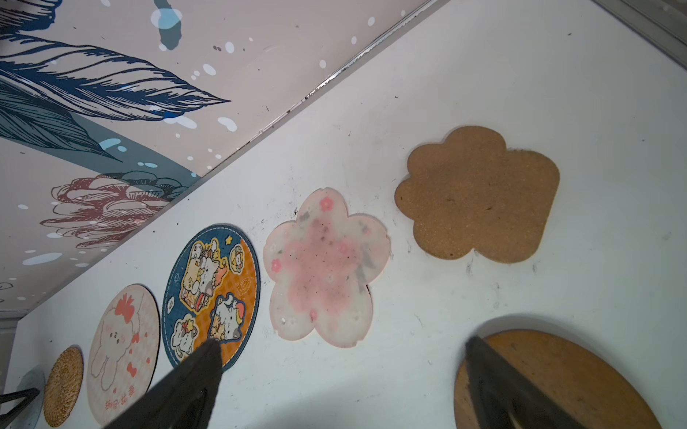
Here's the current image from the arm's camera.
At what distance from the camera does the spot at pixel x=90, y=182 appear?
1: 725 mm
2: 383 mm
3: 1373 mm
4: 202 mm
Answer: 2
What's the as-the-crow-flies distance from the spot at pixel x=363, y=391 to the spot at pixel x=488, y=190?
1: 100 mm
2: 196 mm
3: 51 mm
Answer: 2
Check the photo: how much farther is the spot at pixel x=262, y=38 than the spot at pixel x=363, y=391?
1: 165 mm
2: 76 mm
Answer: 2
